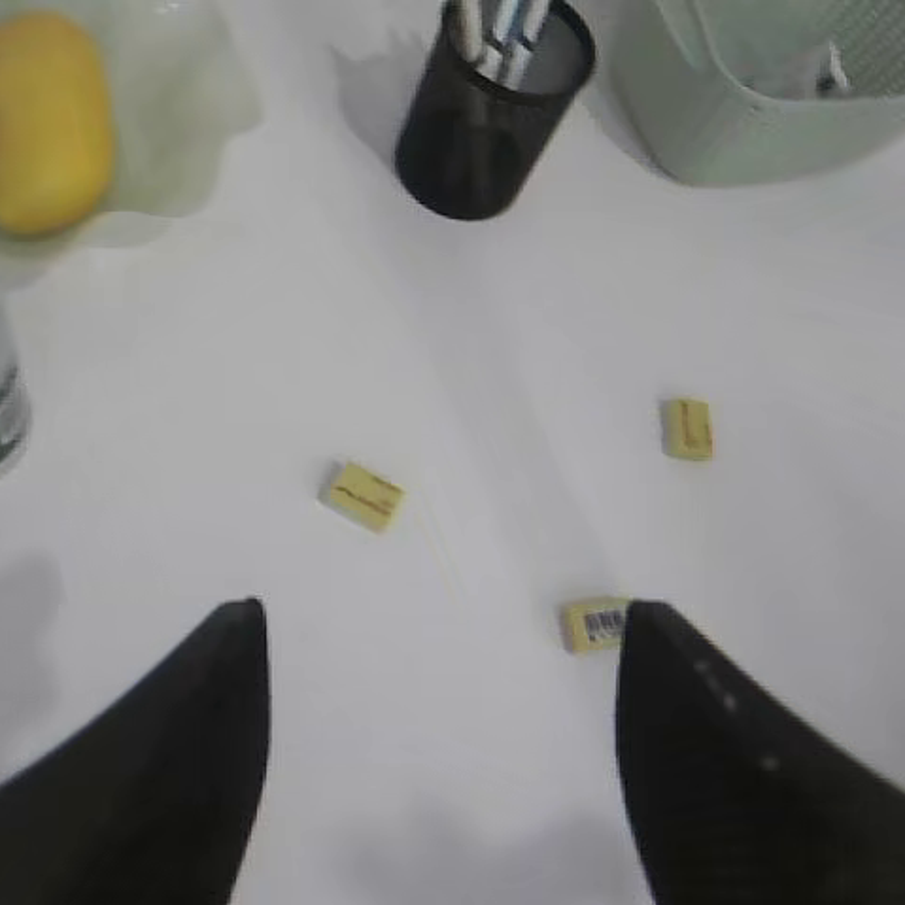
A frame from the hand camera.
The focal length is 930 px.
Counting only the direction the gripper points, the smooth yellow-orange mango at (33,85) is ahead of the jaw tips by 0.345 m.
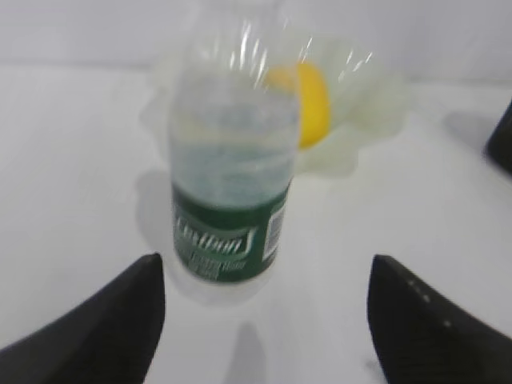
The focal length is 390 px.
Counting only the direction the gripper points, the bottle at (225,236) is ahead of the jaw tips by 0.058 m.
